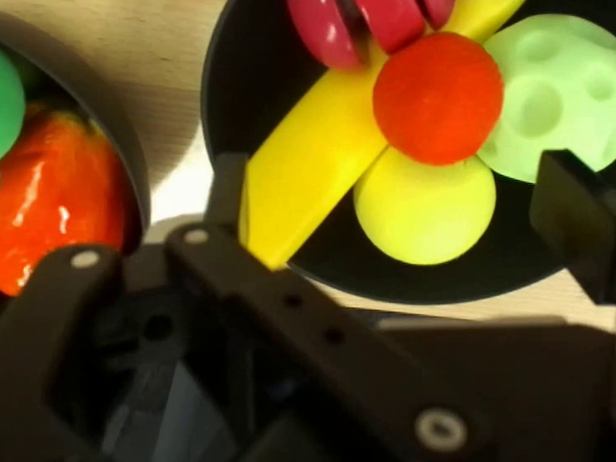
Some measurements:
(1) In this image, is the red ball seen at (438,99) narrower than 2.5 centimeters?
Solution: no
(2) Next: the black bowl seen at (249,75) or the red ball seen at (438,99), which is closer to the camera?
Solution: red ball
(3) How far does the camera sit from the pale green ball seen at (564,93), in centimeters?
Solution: 21.8
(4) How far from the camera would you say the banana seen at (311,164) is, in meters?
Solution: 0.231
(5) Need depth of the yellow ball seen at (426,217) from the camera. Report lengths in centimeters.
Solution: 25.4
